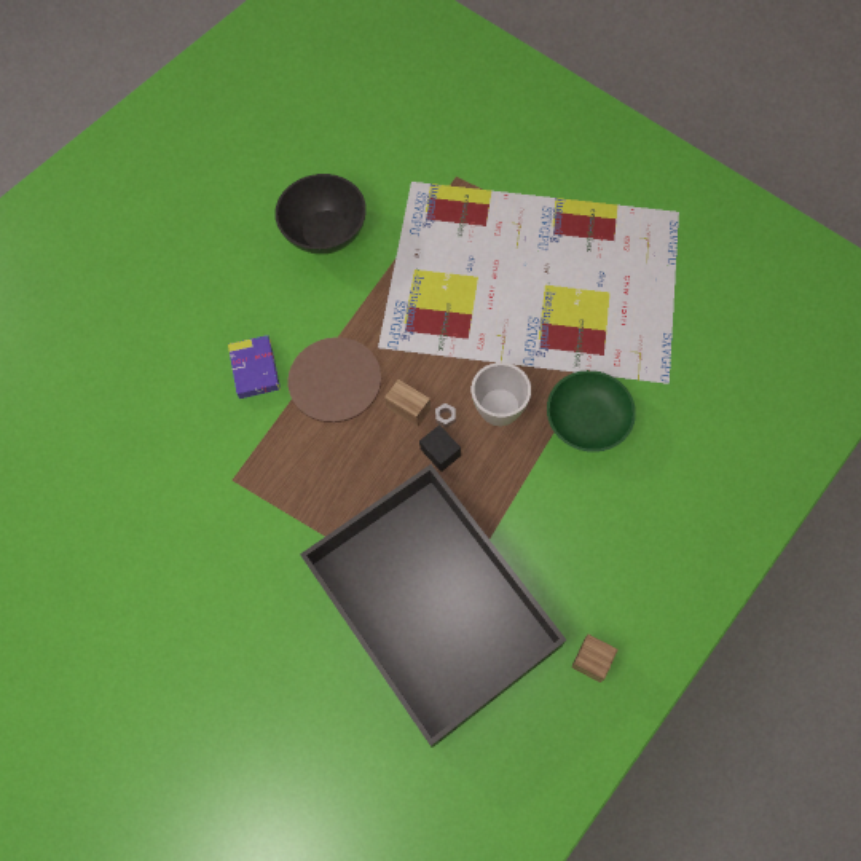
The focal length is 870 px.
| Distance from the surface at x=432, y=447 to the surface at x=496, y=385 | 95 mm |
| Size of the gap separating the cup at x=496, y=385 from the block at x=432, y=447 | 36 mm |
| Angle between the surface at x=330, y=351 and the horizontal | 0 degrees |
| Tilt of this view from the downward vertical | 22 degrees |
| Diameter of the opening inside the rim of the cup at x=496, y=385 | 51 mm |
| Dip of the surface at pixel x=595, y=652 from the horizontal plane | 0 degrees |
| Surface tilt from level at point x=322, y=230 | 0 degrees |
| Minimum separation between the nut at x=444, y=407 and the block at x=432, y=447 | 8 mm |
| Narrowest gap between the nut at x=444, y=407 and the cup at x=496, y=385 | 21 mm |
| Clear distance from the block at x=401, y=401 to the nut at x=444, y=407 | 6 mm |
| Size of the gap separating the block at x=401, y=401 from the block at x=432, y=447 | 20 mm |
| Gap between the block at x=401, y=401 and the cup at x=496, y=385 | 41 mm |
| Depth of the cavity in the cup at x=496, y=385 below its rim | 39 mm |
